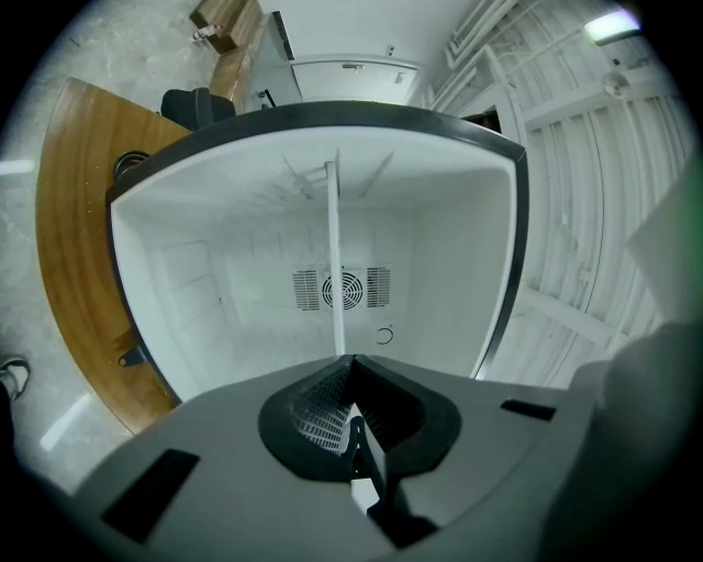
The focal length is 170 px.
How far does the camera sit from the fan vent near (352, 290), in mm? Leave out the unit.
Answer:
331
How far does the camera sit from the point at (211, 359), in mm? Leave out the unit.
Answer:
233
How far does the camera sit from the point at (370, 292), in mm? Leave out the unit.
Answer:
335
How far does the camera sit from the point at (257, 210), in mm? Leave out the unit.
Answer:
266
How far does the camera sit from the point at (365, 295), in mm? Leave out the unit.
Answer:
337
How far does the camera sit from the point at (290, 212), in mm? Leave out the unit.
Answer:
283
